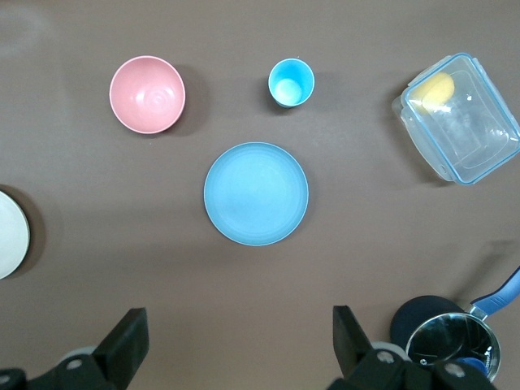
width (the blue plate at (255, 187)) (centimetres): 20
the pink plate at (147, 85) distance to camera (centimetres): 60
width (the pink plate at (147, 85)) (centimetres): 13
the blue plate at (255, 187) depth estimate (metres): 0.62
